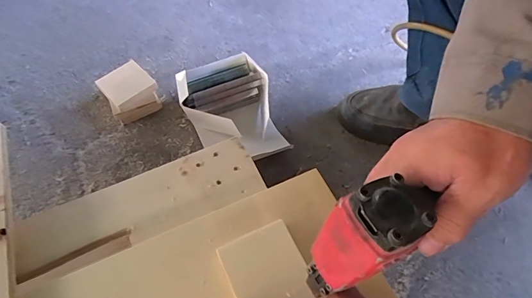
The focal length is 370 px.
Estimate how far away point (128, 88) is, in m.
0.60
